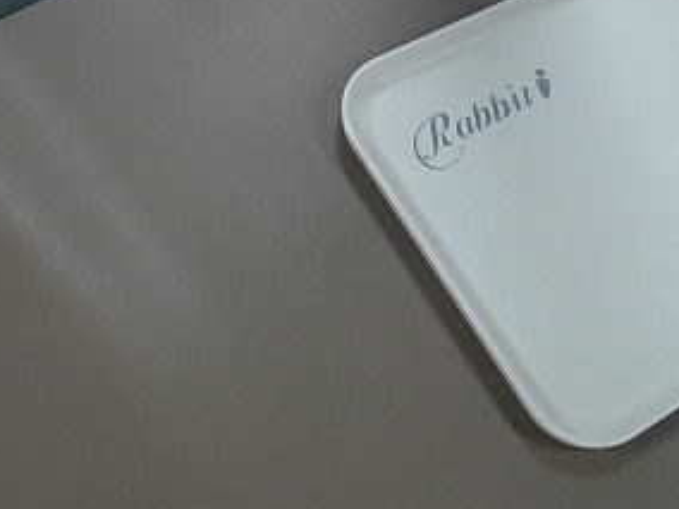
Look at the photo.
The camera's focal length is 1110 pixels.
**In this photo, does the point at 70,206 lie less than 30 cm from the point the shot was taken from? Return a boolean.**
false

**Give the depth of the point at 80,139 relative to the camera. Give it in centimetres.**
I'd say 52.2 cm.

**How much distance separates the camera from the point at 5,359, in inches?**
18.7 in or so.

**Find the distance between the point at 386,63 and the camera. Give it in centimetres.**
Roughly 55.8 cm.

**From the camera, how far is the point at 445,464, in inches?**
19.0 in, roughly.

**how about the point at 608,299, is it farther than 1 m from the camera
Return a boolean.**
false

